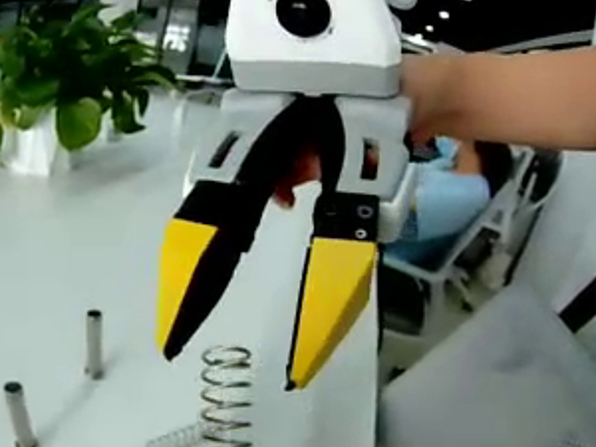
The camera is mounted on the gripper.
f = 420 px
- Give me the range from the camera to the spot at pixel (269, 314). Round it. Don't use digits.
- forty-three centimetres
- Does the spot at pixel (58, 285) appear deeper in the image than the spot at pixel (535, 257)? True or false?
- false
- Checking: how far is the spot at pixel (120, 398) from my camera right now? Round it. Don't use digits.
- twenty-seven centimetres
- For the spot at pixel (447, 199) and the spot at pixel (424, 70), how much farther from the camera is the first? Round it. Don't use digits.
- eighty-three centimetres
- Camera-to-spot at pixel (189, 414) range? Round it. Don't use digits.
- twenty-eight centimetres
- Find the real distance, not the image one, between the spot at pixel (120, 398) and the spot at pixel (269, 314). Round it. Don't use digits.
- nineteen centimetres
